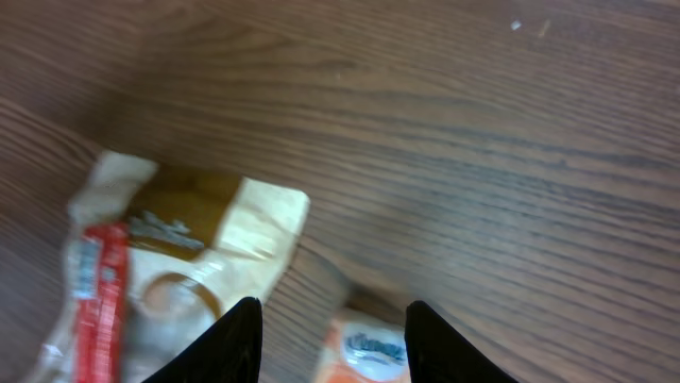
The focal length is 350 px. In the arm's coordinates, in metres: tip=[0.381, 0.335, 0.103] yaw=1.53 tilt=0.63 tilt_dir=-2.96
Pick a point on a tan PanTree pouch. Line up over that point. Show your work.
Tan PanTree pouch: at (216, 222)
Spot straight below the gripper: (366, 283)
Error right in the picture ≈ -0.089 m
Error up in the picture ≈ 0.034 m
Picture right, in the arm's axes = (cos(yaw), sin(yaw)) = (cos(1.53), sin(1.53)) = (0.041, 0.999)
Picture up, in the arm's axes = (-sin(yaw), cos(yaw)) = (-0.999, 0.041)
Move = error right * picture right + error up * picture up = -0.089 * (0.041, 0.999) + 0.034 * (-0.999, 0.041) = (-0.038, -0.088) m
Goal = tip + move = (0.381, 0.335) + (-0.038, -0.088) = (0.343, 0.247) m
Length of the move = sqrt((-0.038)^2 + (-0.088)^2) = 0.096 m
Already lined up (within 0.02 m)? 0.096 >= 0.02, so no
